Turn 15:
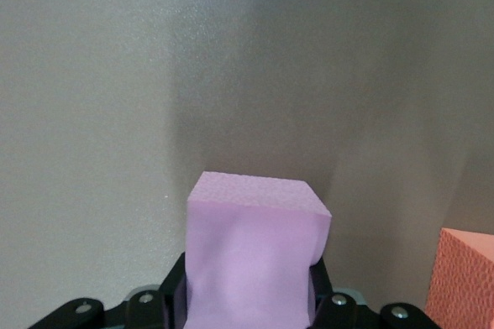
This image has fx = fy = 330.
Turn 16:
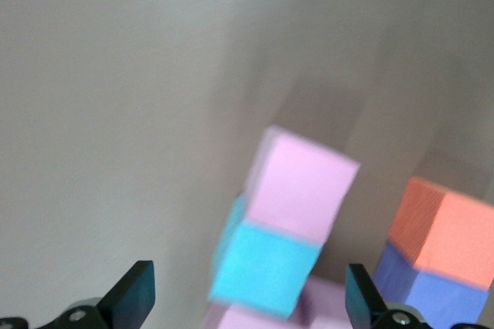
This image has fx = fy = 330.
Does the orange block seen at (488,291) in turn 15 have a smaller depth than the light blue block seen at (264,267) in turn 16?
Yes.
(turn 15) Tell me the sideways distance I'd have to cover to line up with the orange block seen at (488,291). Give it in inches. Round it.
right 5
